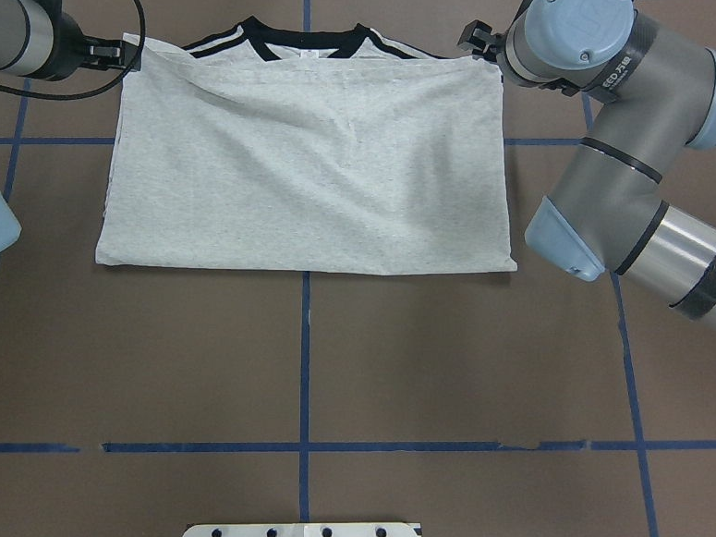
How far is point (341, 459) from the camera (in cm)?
75.6
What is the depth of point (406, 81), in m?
0.923
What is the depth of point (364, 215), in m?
0.839
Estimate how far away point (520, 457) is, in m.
0.759
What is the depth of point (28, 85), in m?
0.930
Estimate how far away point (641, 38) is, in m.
0.528
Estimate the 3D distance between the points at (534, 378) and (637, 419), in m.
0.127
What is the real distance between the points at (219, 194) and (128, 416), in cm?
29.8
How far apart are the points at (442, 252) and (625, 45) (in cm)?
35.6
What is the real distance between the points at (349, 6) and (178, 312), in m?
0.521
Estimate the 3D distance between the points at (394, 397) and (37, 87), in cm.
65.8
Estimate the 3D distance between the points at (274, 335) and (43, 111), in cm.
45.8
